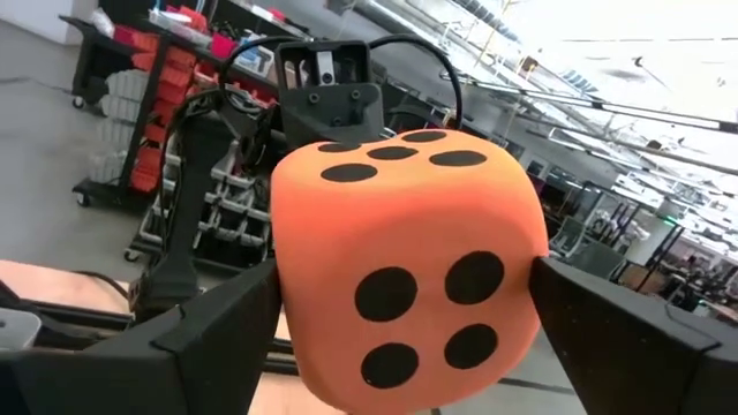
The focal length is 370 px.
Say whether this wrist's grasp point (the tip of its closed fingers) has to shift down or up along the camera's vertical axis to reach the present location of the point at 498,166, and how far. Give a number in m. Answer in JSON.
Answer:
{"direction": "up", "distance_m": 0.030}

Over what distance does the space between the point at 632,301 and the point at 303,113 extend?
185mm

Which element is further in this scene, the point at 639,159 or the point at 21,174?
the point at 639,159

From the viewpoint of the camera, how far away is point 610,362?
75mm

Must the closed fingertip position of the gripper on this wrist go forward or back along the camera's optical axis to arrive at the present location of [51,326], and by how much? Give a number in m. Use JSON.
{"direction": "forward", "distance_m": 0.393}

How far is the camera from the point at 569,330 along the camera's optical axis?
0.088m

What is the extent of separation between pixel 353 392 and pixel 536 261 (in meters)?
0.063

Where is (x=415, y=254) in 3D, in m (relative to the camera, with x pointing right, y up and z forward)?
(0.011, -0.011, 0.094)

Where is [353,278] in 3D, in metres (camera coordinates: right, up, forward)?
(-0.004, -0.017, 0.092)

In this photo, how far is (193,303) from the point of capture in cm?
7.5

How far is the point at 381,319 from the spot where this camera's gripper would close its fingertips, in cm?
1.8

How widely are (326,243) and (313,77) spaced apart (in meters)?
0.159

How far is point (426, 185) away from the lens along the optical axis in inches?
3.65

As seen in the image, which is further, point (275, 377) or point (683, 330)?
point (275, 377)

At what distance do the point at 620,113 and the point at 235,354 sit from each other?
5.888 m

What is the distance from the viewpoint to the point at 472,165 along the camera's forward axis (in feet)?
0.322

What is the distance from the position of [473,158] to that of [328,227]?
0.044 metres

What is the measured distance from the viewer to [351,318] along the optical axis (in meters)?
0.095

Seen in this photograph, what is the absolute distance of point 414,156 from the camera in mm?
108

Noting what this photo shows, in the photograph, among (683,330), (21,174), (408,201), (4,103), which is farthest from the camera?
(4,103)

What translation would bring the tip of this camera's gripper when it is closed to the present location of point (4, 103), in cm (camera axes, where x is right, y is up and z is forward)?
(-244.3, 72.6, 233.8)

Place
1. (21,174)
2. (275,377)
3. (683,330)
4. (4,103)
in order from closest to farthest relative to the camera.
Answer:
(683,330) < (275,377) < (21,174) < (4,103)

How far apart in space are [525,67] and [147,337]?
5547 millimetres

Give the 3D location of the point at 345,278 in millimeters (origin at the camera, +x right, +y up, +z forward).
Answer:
(-6, -17, 92)

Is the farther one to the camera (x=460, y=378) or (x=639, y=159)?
(x=639, y=159)

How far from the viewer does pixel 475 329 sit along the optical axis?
10.5cm

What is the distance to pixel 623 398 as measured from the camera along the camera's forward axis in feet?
0.237
